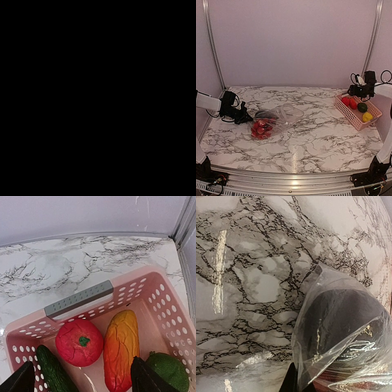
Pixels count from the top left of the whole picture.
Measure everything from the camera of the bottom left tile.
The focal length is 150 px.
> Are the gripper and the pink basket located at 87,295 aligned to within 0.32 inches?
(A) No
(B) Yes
A
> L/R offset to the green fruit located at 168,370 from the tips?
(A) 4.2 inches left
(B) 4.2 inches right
B
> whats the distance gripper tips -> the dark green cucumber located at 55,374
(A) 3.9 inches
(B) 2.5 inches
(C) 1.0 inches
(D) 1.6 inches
A
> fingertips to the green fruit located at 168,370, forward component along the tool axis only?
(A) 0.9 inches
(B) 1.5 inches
A
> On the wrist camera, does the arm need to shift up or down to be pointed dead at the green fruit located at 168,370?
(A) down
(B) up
A
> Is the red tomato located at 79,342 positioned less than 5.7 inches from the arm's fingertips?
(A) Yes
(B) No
A
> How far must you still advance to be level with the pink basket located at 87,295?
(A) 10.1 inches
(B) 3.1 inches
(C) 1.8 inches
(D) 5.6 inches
B
